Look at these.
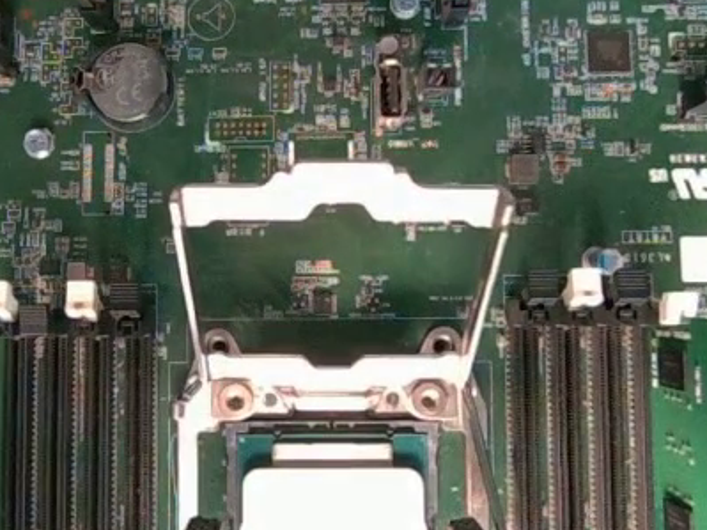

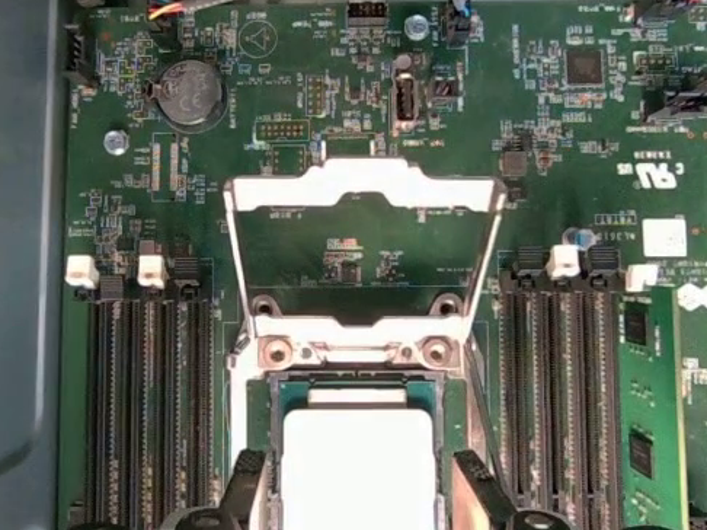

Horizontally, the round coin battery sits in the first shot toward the left.
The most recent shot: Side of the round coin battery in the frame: left.
